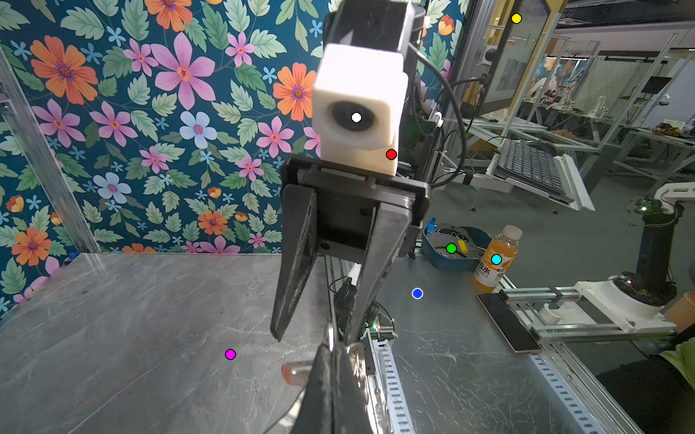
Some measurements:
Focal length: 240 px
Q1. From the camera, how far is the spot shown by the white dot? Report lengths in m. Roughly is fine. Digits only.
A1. 0.10

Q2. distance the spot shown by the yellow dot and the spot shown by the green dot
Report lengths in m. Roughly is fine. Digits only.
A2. 0.60

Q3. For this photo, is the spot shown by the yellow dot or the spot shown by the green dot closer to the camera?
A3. spot shown by the yellow dot

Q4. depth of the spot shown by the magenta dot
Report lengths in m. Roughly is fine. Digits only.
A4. 0.52

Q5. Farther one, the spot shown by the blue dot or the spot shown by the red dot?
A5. spot shown by the blue dot

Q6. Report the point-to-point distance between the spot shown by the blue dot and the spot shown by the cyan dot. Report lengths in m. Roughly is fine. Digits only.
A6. 0.23

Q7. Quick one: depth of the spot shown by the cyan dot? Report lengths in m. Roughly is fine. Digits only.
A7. 0.67

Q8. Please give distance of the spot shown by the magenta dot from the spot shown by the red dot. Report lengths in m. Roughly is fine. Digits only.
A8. 0.54

